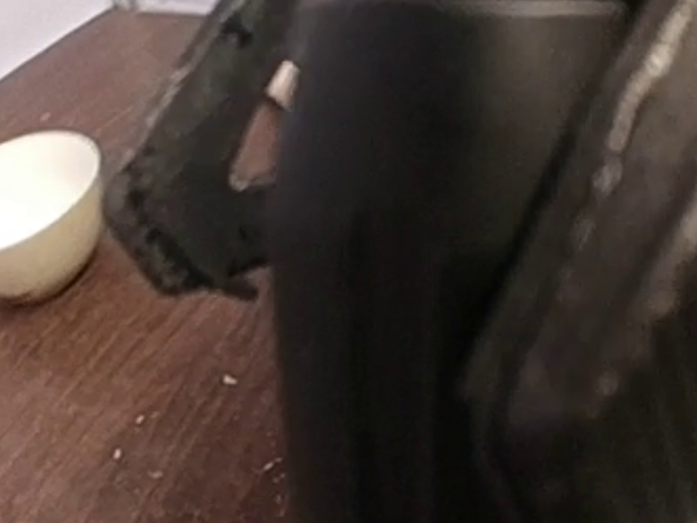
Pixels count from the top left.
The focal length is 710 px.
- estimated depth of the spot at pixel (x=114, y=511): 29.7cm
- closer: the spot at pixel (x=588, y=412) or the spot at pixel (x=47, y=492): the spot at pixel (x=588, y=412)
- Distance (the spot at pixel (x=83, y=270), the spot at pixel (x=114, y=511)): 17.4cm
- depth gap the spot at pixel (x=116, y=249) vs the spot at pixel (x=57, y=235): 7.5cm
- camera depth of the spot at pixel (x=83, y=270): 42.2cm
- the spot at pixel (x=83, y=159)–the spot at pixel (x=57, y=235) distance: 6.5cm
